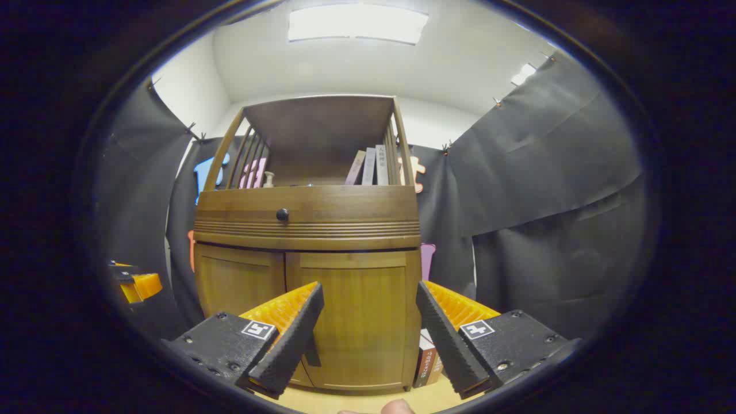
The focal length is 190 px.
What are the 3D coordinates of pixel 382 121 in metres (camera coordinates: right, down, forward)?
(0.055, -0.434, 0.698)

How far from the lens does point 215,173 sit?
0.41m

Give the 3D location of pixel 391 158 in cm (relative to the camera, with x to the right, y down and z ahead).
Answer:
(8.4, -22.3, 65.3)

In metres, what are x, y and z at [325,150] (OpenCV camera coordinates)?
(-0.221, -0.353, 0.872)

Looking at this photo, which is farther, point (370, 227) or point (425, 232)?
point (425, 232)

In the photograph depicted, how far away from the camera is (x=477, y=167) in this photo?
0.93 meters

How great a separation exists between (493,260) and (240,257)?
1.08 metres

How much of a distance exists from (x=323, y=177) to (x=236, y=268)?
1.955ft

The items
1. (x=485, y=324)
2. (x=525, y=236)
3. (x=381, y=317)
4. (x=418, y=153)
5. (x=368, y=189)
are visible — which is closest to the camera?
(x=485, y=324)

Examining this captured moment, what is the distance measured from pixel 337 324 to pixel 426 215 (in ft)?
3.07

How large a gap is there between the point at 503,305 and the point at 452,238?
0.58m

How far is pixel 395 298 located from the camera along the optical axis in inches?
12.79

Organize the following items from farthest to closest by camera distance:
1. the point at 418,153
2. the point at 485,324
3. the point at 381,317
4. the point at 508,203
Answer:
the point at 418,153 → the point at 508,203 → the point at 381,317 → the point at 485,324

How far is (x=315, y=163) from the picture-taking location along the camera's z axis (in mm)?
831

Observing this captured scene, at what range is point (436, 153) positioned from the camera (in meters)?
1.32

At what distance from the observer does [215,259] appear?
30.4cm

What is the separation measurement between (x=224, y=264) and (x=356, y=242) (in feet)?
1.03

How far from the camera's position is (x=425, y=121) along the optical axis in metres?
1.58

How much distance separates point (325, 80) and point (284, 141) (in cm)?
143.2

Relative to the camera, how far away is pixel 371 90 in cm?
168.9

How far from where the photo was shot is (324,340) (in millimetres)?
287

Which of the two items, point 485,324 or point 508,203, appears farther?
point 508,203
